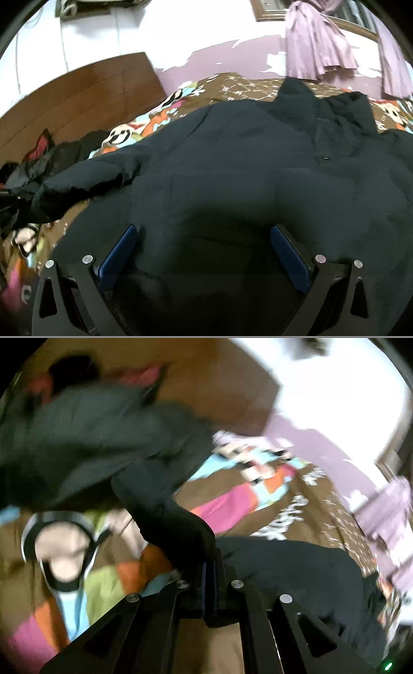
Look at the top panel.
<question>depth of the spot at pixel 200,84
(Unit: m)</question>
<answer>The spot at pixel 200,84 appears at a camera distance of 0.748 m.</answer>
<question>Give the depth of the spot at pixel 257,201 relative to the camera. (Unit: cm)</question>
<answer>The spot at pixel 257,201 sits 11.7 cm from the camera.</answer>
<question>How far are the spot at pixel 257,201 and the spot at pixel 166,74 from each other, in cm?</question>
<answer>The spot at pixel 166,74 lies at a distance from the spot at pixel 257,201 of about 133.0 cm.</answer>
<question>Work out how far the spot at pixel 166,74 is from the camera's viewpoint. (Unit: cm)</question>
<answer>In camera coordinates, the spot at pixel 166,74 has a depth of 106.1 cm.</answer>
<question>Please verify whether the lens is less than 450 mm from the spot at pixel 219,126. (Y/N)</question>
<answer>Y</answer>
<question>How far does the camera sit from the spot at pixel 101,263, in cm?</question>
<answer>The z-distance from the camera to the spot at pixel 101,263 is 6.2 cm.</answer>
